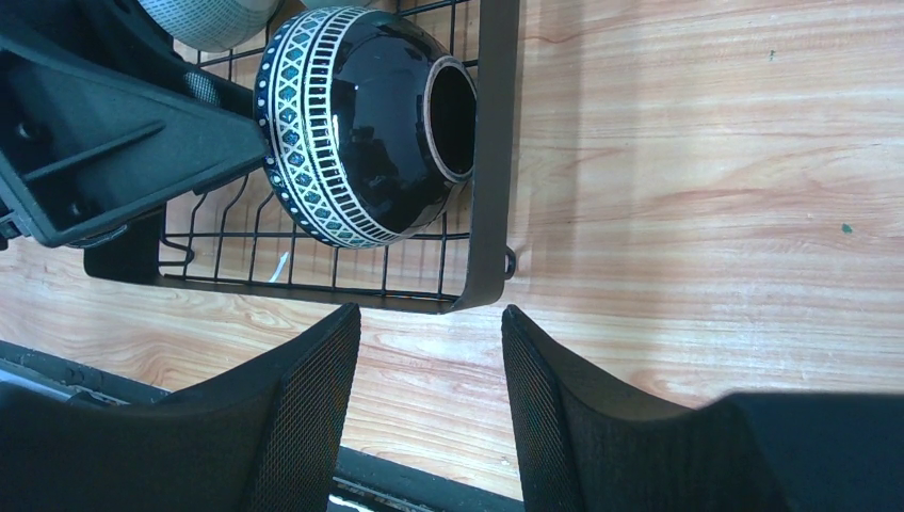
fingertip approach offset of the dark bowl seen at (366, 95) (cm)	7.6
the dark bowl horizontal side vs hand	left
